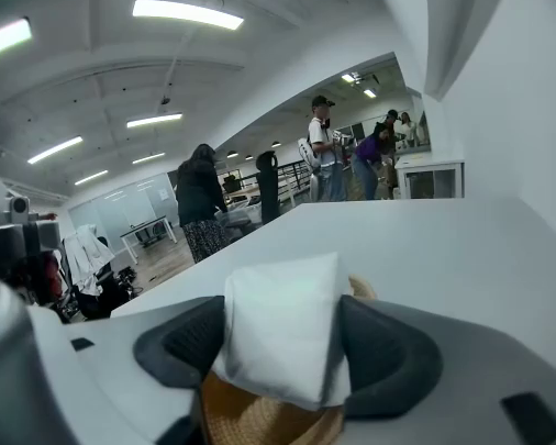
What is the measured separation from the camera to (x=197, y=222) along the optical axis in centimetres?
132.0

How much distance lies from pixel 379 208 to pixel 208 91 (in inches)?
211.48

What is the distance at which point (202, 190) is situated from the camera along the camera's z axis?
52.13 inches

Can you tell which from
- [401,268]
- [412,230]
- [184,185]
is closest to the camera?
[401,268]

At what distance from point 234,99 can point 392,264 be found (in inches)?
185.80

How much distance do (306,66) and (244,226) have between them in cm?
285.8

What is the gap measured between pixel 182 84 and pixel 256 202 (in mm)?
3983

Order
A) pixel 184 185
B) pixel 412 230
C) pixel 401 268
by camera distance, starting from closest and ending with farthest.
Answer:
pixel 401 268 < pixel 412 230 < pixel 184 185

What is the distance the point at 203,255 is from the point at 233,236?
1.243 feet

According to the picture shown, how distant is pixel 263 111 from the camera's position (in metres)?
3.160

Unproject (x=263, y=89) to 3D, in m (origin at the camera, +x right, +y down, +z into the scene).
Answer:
(-0.321, -2.797, 2.886)

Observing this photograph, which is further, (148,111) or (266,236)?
(148,111)

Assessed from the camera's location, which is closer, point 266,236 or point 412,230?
point 412,230

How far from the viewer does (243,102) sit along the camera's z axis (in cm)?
337.9

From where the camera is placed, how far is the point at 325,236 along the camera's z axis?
527 mm

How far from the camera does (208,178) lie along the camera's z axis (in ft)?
4.318

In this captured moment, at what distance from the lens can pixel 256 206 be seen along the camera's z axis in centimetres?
155.7

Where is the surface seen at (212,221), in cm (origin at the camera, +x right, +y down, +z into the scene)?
(-56.5, -0.7, 137.3)

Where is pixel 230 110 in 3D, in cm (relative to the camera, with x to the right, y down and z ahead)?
(-128.2, -297.1, 377.4)

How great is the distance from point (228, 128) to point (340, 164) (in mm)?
3721

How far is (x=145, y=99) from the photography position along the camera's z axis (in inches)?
112.68

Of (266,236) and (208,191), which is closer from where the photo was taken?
(266,236)

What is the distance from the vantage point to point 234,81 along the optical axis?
3220mm
